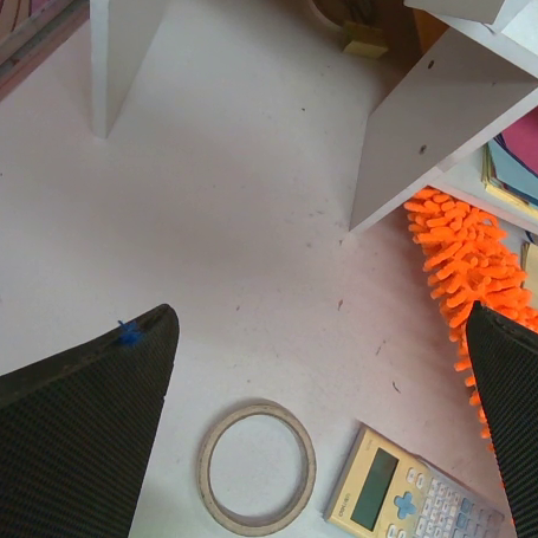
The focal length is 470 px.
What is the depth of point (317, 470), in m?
0.375
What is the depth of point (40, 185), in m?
0.355
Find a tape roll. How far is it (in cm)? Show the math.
Location: (244, 525)
Endpoints: (201, 498), (311, 443)
Size in pixels = sqrt((311 - 201)^2 + (498 - 443)^2) = 123 px
Actual size: about 9.1 cm
Depth = focal length * actual size / size in pixels = 470 * 9.1 / 123 = 34.8 cm
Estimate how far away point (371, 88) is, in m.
0.542
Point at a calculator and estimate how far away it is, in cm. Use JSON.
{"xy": [393, 498], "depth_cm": 38.0}
